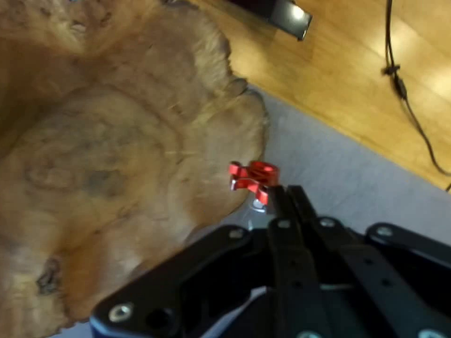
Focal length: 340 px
Report the depth value at the grey tabletop at pixel x=309, y=154. Answer in a sentence.
=> The distance from the camera to the grey tabletop at pixel x=309, y=154 comes out to 0.375 meters.
Estimate the camera's range to the keys at pixel x=254, y=179. Answer in a sentence.
=> The range from the camera to the keys at pixel x=254, y=179 is 0.181 meters.
does the yellow wooden floor at pixel x=450, y=89 sit further than 0.7 meters away from the lens
Write 1 for yes and 0 for no.
=> 1
distance camera the wooden tray at pixel x=107, y=140
Answer in a sentence.
=> The distance from the camera to the wooden tray at pixel x=107, y=140 comes out to 0.290 meters.
Please estimate how far the keys at pixel x=254, y=179 lies from the grey tabletop at pixel x=309, y=154. Answer in a sentence.
=> The distance separating the keys at pixel x=254, y=179 and the grey tabletop at pixel x=309, y=154 is roughly 0.209 meters.
Do you think the point at x=387, y=136 or the point at x=23, y=151 is closer to the camera? Answer in a sentence.
=> Of the point at x=387, y=136 and the point at x=23, y=151, nearest the camera position is the point at x=23, y=151.
Please give distance of the yellow wooden floor at pixel x=450, y=89 from the wooden tray at pixel x=107, y=140. Answer in a sentence.
=> The real-world distance between the yellow wooden floor at pixel x=450, y=89 and the wooden tray at pixel x=107, y=140 is approximately 1.563 meters.
Is the point at x=414, y=104 or is the point at x=243, y=320 the farther one from the camera? Answer in a sentence.
=> Of the point at x=414, y=104 and the point at x=243, y=320, the more distant from the viewpoint is the point at x=414, y=104.
